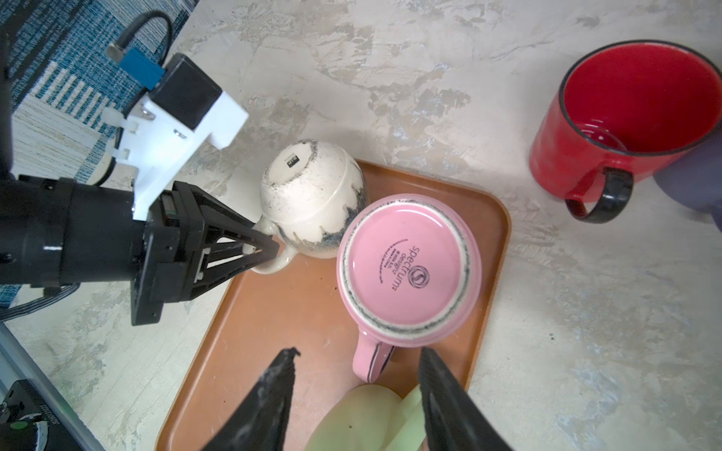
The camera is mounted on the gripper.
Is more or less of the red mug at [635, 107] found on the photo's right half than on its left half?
More

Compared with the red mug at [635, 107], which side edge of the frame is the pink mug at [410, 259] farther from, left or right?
Right

